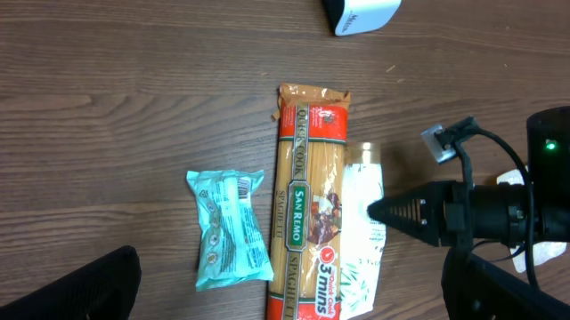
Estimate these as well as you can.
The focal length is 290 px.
> How far left or right, up or down, and forward or back must the fingertips move to reach the long orange spaghetti pack at column 304, row 299?
Travel 0.020 meters to the right, 0.198 meters down and 0.142 meters forward.
> is the teal packet at column 234, row 257 on the gripper's right side
No
> How much reach is still needed along the approach axis to get level with the teal packet at column 234, row 257?
Still 0.160 meters.
